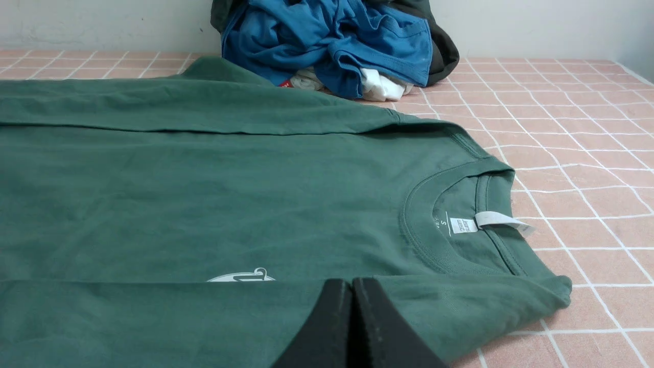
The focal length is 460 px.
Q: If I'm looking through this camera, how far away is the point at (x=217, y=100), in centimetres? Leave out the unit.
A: 53
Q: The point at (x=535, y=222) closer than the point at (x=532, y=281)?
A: no
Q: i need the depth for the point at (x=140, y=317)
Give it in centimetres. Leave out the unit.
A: 30
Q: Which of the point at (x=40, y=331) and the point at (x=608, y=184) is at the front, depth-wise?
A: point at (x=40, y=331)
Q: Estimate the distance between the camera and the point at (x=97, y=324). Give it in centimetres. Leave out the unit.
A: 29
